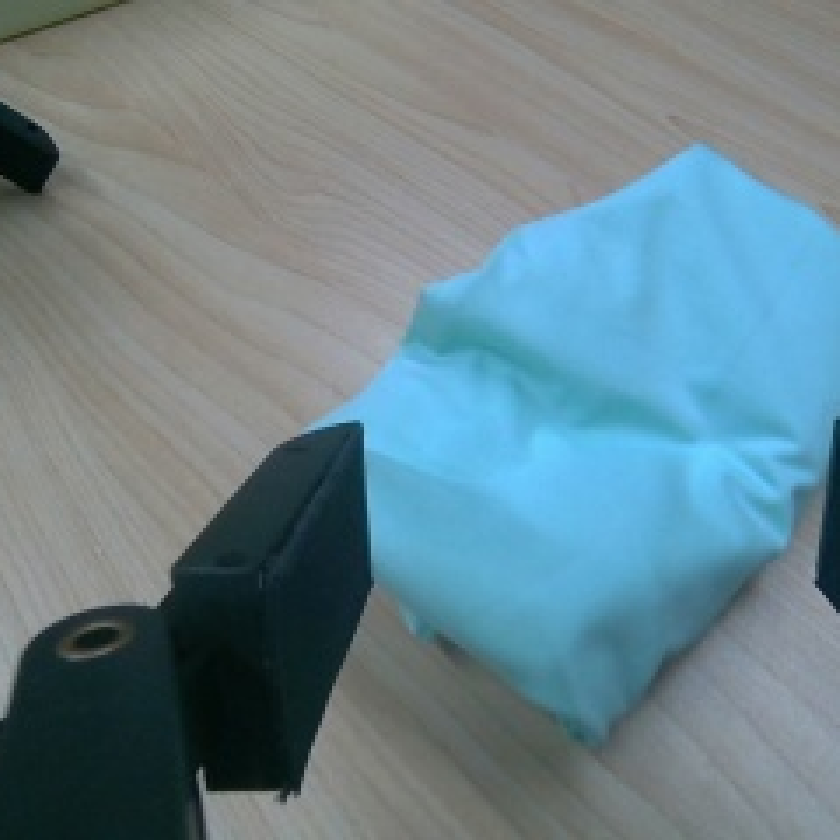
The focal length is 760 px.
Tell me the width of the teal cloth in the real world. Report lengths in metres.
0.100 m.
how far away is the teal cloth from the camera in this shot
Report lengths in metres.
0.187 m.
